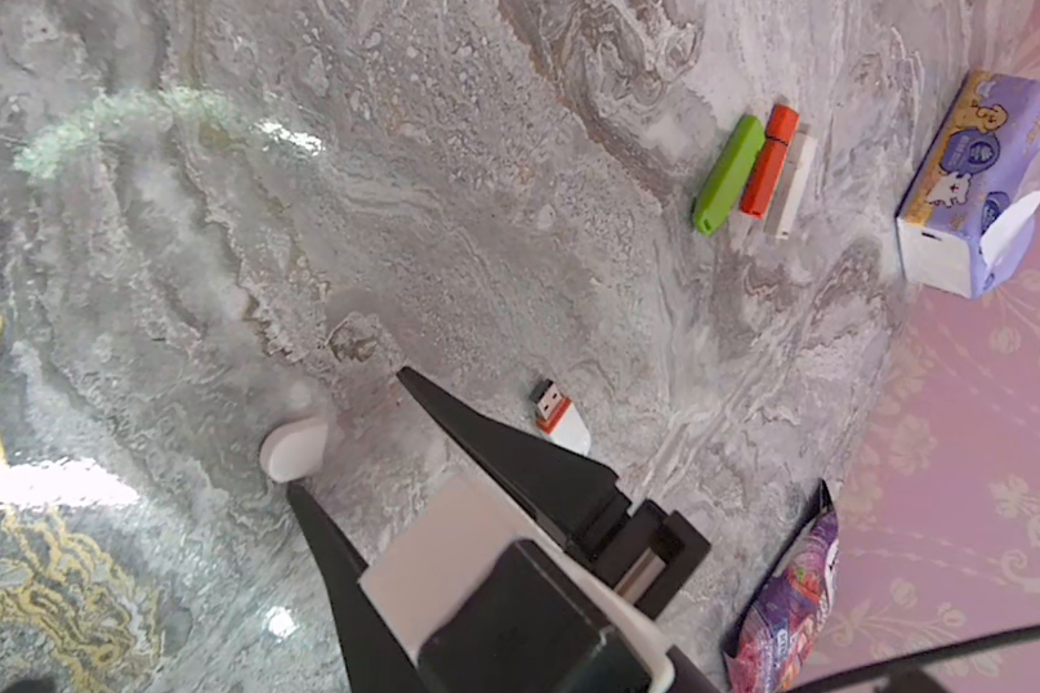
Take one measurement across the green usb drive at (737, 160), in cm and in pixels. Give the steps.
Actual size ≈ 6.0 cm
Edge pixels: (701, 232), (758, 119)
Size in the image = √((758 − 701)² + (232 − 119)²) = 127 px
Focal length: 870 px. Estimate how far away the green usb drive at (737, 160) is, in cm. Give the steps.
Distance from the camera = focal length × actual size ÷ size in the image = 870 × 6.0 ÷ 127 = 41.1 cm
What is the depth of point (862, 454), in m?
0.829
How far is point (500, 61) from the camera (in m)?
0.290
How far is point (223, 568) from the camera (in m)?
0.268
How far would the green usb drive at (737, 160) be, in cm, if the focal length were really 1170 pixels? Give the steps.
Distance from the camera = focal length × actual size ÷ size in the image = 1170 × 6.0 ÷ 127 = 55.3 cm
